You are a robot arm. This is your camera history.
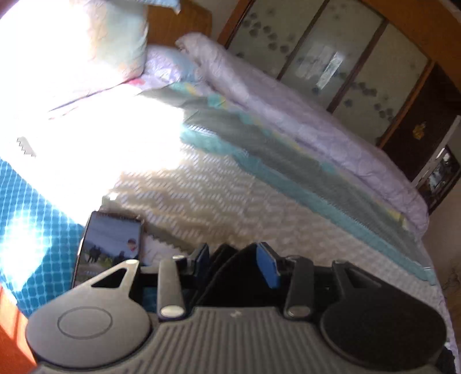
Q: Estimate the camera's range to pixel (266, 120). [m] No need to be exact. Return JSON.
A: {"result_m": 0.86}
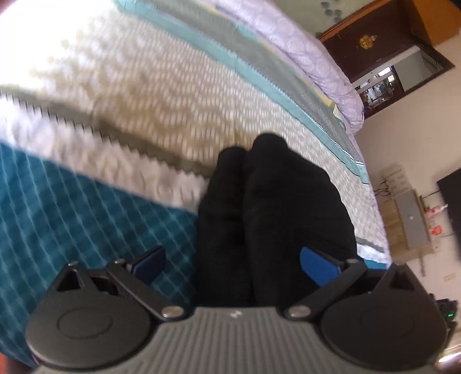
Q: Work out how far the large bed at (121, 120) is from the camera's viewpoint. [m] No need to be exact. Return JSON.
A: {"result_m": 0.16}
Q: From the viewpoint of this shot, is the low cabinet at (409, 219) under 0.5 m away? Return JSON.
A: {"result": false}
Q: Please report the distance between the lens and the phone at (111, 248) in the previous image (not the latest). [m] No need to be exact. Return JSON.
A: {"result_m": 0.21}
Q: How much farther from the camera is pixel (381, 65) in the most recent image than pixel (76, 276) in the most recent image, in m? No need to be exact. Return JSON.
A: {"result_m": 1.68}
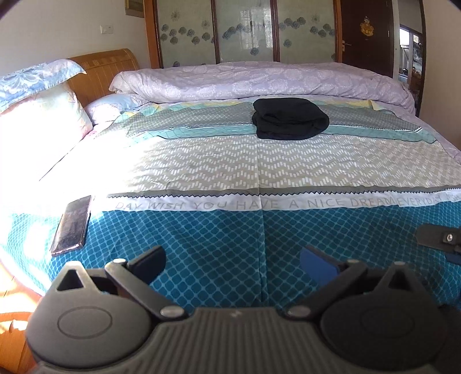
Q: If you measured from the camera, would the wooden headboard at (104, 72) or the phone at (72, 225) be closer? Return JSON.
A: {"result": "phone"}
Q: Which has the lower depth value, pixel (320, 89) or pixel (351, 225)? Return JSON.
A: {"result": "pixel (351, 225)"}
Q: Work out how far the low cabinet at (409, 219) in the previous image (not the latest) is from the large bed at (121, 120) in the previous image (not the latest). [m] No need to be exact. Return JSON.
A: {"result_m": 1.42}
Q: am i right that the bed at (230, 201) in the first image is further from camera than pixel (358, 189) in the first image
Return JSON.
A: {"result": false}
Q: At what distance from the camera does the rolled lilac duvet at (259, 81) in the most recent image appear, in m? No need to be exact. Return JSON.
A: {"result_m": 0.96}
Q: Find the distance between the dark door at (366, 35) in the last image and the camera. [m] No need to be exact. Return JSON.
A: {"result_m": 1.49}
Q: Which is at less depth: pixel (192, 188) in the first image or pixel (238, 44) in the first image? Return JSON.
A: {"result": "pixel (192, 188) in the first image"}
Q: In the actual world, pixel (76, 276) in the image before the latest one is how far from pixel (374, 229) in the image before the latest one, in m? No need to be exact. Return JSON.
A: {"result_m": 0.74}
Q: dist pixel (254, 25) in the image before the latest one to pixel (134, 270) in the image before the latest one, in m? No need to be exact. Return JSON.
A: {"result_m": 0.93}
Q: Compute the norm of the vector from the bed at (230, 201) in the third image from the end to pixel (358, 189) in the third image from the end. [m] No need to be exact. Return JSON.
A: {"result_m": 0.67}
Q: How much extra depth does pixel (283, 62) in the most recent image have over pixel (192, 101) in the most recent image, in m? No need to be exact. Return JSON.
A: {"result_m": 0.74}
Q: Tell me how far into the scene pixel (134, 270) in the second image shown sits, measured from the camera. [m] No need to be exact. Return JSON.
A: {"result_m": 0.09}
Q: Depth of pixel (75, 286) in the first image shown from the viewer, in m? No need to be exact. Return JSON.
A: {"result_m": 0.15}
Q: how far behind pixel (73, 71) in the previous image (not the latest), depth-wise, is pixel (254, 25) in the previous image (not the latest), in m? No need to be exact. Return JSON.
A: {"result_m": 0.52}
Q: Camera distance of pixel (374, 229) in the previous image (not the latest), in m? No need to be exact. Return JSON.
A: {"result_m": 0.59}
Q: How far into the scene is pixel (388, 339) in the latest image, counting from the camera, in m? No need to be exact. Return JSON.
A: {"result_m": 0.04}
